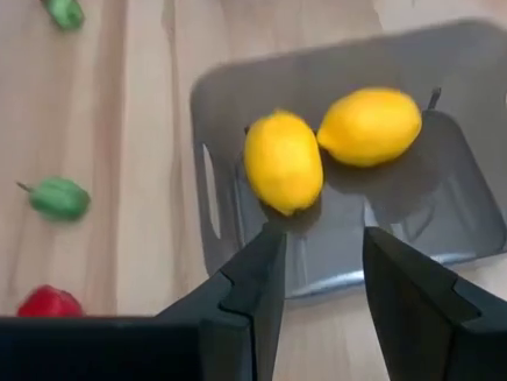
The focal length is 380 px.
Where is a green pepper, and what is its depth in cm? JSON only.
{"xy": [59, 199], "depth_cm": 25.9}
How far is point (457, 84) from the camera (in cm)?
25.0
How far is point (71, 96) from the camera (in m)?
0.327
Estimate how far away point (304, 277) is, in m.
0.243
